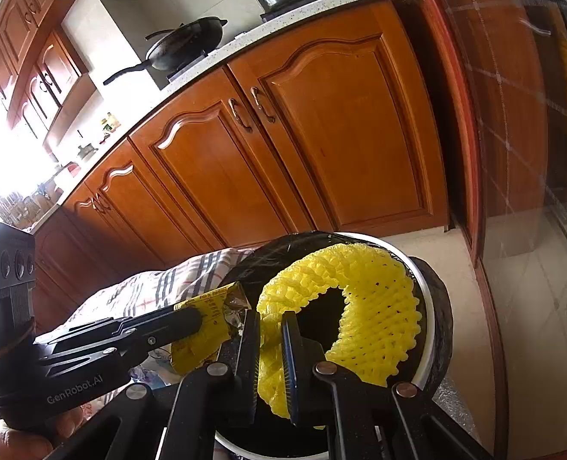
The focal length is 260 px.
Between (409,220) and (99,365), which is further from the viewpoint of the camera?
(409,220)

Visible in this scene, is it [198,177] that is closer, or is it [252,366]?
[252,366]

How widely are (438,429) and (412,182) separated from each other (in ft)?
2.33

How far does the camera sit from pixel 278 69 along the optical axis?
536 mm

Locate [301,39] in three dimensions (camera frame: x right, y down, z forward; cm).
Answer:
(4.6, -42.5, 47.4)

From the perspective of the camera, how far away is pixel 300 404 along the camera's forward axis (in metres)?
0.06

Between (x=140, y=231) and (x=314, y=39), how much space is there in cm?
101.4

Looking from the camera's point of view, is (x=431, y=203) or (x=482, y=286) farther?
(x=431, y=203)

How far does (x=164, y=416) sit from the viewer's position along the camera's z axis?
57mm

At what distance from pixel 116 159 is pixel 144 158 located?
145 millimetres

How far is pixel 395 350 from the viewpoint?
0.365ft

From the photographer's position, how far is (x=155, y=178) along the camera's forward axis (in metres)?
0.83

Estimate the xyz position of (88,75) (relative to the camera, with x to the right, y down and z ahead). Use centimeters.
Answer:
(-93.7, -80.1, 87.2)

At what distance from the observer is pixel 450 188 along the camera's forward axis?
675mm

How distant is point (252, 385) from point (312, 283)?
6.8 cm

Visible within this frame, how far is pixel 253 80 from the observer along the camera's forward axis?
22.27 inches

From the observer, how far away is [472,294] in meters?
0.56
